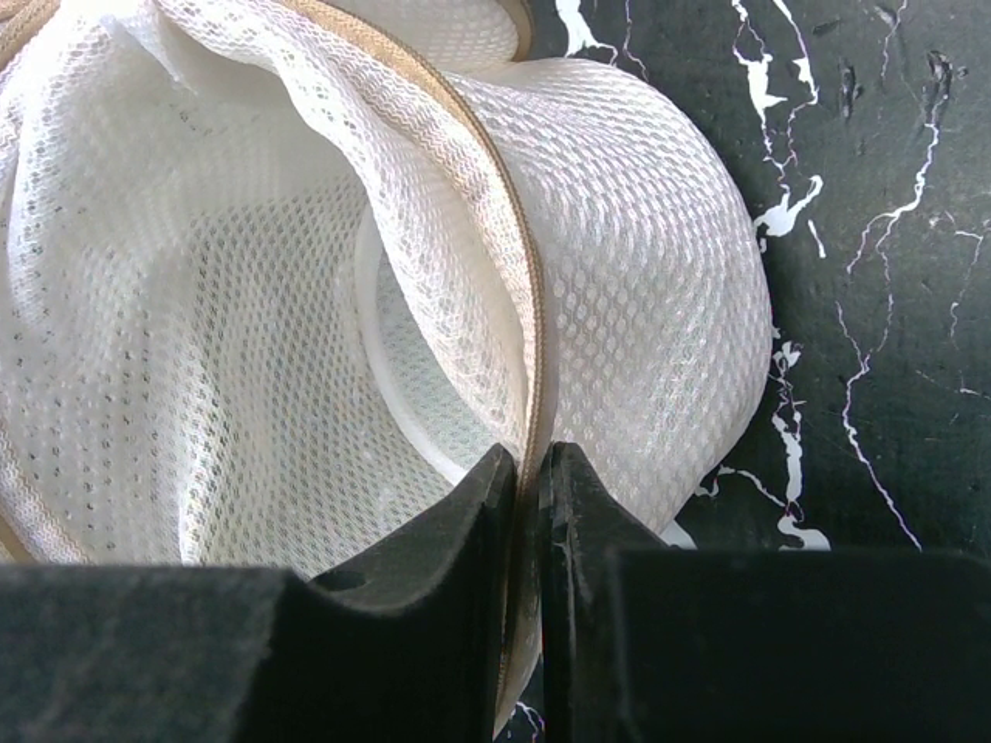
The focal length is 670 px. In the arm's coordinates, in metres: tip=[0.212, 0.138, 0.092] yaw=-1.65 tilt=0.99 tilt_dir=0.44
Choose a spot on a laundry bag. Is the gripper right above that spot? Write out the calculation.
Laundry bag: at (329, 251)
Spot straight below the gripper: (686, 417)
Error right in the image ≈ -0.070 m
Error up in the image ≈ 0.051 m
Image right, in the arm's axes = (cos(yaw), sin(yaw)) = (cos(-1.65), sin(-1.65)) = (-0.079, -0.997)
Image up, in the arm's axes = (-sin(yaw), cos(yaw)) = (0.997, -0.079)
Move = error right · image right + error up · image up = -0.070 · (-0.079, -0.997) + 0.051 · (0.997, -0.079) = (0.056, 0.066) m
New position = tip + move = (0.212, 0.138) + (0.056, 0.066) = (0.268, 0.204) m
Distance to move = √(0.056² + 0.066²) = 0.087 m
Lined up (within 0.02 m)? 0.087 ≥ 0.02, so no
